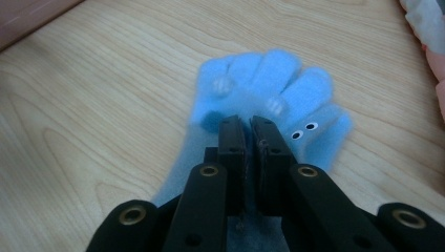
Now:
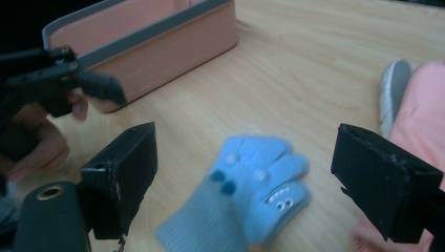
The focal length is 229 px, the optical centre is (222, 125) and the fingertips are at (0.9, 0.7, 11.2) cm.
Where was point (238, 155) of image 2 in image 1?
[232, 79]
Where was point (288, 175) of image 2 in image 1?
[314, 104]
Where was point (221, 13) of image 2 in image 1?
out of view
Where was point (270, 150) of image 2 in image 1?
[277, 67]
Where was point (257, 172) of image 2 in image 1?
[270, 102]
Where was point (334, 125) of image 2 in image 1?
[343, 25]
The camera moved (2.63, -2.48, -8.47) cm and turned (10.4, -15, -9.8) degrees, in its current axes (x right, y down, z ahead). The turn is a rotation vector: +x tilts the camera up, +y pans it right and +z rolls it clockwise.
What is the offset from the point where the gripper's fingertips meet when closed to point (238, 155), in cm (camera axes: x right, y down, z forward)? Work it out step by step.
Same point in image 1: (232, 79)
Lens distortion: small
Without the rotation = (232, 79) rotated by (-10.4, 15, 9.8) degrees = (298, 128)
Shift in x = 298 - 238 = 60 px
Pixels from centre = 298 - 222 = 76 px
Depth = (focal length · move right - pixels from centre · move ahead) / shift = (229 · 2.63 - 76 · (-8.47)) / 60 = (602.27 - (-643.72)) / 60 = 1245.99 / 60 = 20.8 cm
Right of the camera = (x - centre x) · depth / focal length = (238 - 222) · 20.8 / 229 = 1.5 cm
Down from the camera = (y - centre y) · depth / focal length = (155 - 125) · 20.8 / 229 = 2.7 cm
From the fingertips = (right, down, depth) - fingertips = (1.5, 2.7, 20.8) - (0.9, 0.7, 11.2) = (0.6, 2.0, 9.6) cm
Between the fingers? no
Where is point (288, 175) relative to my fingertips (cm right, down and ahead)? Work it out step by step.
Same point in image 1: (314, 104)
Lens distortion: small
Without the rotation = (314, 104) rotated by (-10.4, 15, 9.8) degrees = (394, 170)
Shift in x = 394 - 288 = 106 px
Pixels from centre = 394 - 222 = 172 px
Depth = (focal length · move right - pixels from centre · move ahead) / shift = (229 · 2.63 - 172 · (-8.47)) / 106 = (602.27 - (-1456.84)) / 106 = 2059.11 / 106 = 19.4 cm
Right of the camera = (x - centre x) · depth / focal length = (288 - 222) · 19.4 / 229 = 5.6 cm
Down from the camera = (y - centre y) · depth / focal length = (175 - 125) · 19.4 / 229 = 4.2 cm
From the fingertips = (right, down, depth) - fingertips = (5.6, 4.2, 19.4) - (0.9, 0.7, 11.2) = (4.7, 3.5, 8.2) cm
Between the fingers? no
